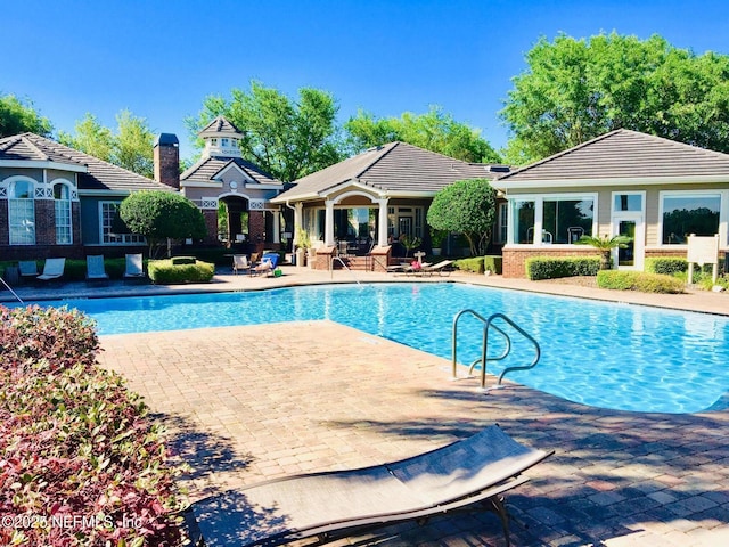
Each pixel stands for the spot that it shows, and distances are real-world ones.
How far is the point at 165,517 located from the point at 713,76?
39.5 meters

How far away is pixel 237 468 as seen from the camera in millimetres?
4855

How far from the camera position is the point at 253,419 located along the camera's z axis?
242 inches

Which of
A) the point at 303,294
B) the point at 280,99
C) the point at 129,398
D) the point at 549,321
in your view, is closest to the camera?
the point at 129,398

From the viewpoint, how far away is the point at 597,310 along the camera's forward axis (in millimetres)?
15938

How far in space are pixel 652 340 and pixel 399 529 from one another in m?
10.3

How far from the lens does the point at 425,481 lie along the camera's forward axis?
388 cm

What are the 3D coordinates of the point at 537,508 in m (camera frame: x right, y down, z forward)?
(1.25, 1.71, 4.14)

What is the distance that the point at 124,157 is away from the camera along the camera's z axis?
52.2 m

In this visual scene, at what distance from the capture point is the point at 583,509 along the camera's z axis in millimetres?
4102

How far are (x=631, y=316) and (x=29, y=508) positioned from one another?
15022 millimetres

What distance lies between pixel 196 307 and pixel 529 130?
28482mm

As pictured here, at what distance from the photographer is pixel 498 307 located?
16.9 m

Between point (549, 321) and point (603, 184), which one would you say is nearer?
point (549, 321)

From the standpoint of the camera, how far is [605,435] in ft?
18.5

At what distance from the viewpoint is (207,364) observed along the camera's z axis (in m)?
8.72

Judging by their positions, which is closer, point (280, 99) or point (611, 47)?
point (611, 47)

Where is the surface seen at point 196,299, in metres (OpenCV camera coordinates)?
(-5.58, 0.85, 18.94)

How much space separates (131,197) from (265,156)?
82.5 feet

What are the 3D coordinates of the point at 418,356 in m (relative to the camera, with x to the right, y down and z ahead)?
(0.88, 1.34, 9.23)

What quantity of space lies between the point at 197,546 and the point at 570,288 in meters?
18.1

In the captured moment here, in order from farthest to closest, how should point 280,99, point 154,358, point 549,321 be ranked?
point 280,99, point 549,321, point 154,358
